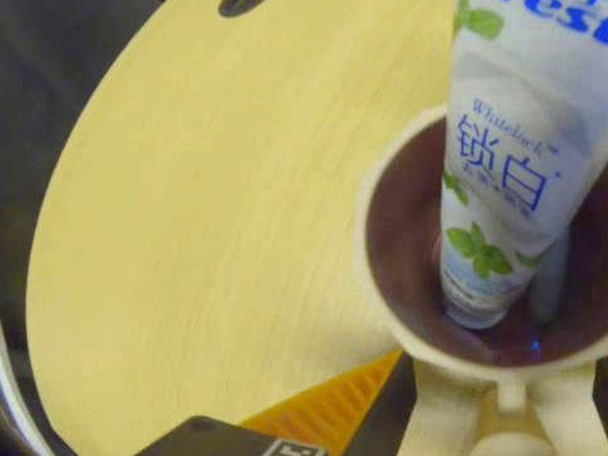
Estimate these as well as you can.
From the lens, the spot at pixel (x=246, y=129) is about 28.7 cm away.
The estimated depth of the spot at pixel (x=371, y=126) from the camera is 24.4 cm.
Looking through the camera, the spot at pixel (x=428, y=436) is about 19.1 cm away.
The spot at pixel (x=242, y=41) appears at a camera distance of 31.8 cm.
